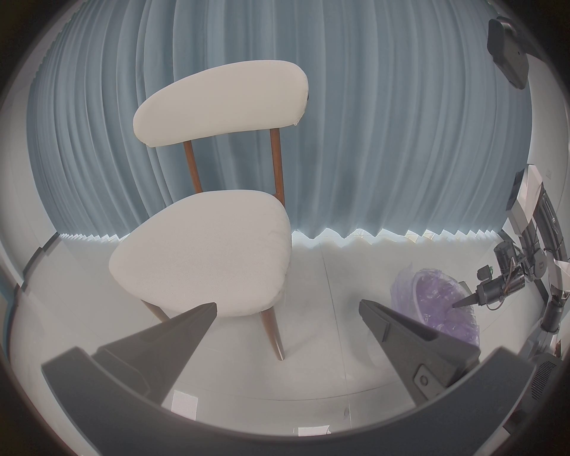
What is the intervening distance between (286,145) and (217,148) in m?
0.295

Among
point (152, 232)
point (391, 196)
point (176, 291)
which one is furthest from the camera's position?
point (391, 196)

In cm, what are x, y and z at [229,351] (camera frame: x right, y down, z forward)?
(-20.3, 43.7, 44.3)

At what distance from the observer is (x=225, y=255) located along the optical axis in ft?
0.791

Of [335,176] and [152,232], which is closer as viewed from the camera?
[152,232]

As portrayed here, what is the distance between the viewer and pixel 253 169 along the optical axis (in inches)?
26.46

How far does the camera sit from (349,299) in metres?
0.603

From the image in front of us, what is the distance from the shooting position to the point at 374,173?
2.338 ft

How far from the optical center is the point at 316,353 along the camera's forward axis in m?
0.441

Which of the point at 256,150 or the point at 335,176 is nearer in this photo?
the point at 256,150

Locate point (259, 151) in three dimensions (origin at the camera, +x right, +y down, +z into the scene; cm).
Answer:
(-11.8, -34.1, 62.9)

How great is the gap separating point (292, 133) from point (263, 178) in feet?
0.802

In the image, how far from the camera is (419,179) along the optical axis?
650 millimetres

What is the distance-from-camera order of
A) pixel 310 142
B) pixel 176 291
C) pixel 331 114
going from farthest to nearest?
1. pixel 310 142
2. pixel 331 114
3. pixel 176 291

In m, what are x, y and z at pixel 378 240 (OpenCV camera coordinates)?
(0.599, 0.072, 0.906)

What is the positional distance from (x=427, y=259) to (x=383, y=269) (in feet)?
1.202

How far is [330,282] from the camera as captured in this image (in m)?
0.677

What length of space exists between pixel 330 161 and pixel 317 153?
0.095 metres

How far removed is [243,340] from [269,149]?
0.760m

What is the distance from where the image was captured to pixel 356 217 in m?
0.835

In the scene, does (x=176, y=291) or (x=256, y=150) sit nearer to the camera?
(x=176, y=291)

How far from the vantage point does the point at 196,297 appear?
0.184 m

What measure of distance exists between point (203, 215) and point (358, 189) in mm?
660
